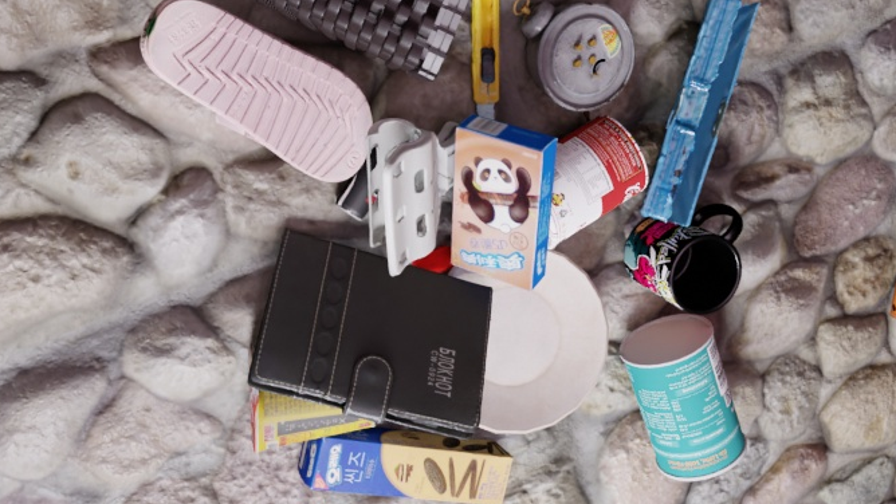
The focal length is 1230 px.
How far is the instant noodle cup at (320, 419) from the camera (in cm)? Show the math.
Opposite edges: (253, 448), (374, 422)
Actual size ≈ 11.4 cm
Size in the image = √((374 − 253)² + (448 − 422)²) = 124 px
Depth = focal length × actual size / size in the image = 1230 × 11.4 / 124 = 113.1 cm
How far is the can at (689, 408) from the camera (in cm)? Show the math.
Opposite edges: (660, 317), (713, 476)
Actual size ≈ 17.7 cm
Size in the image = √((713 − 660)² + (476 − 317)²) = 168 px
Depth = focal length × actual size / size in the image = 1230 × 17.7 / 168 = 129.6 cm
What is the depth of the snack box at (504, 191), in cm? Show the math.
Opposite edges: (508, 124), (494, 279)
Actual size ≈ 14.3 cm
Size in the image = √((508 − 494)² + (279 − 124)²) = 156 px
Depth = focal length × actual size / size in the image = 1230 × 14.3 / 156 = 112.8 cm
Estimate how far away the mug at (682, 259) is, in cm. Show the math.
Opposite edges: (624, 259), (741, 259)
Actual size ≈ 11.9 cm
Size in the image = 741 − 624 = 117 px
Depth = focal length × actual size / size in the image = 1230 × 11.9 / 117 = 125.1 cm
